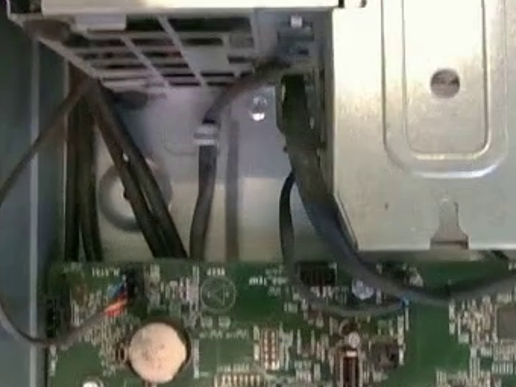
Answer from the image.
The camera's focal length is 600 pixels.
The coin battery, when compared with the metal drive cage in the photo, sits on the left.
Vertical direction of the metal drive cage from the coin battery in the frame: up
toward the coin battery, the camera-relative depth direction for the metal drive cage: farther
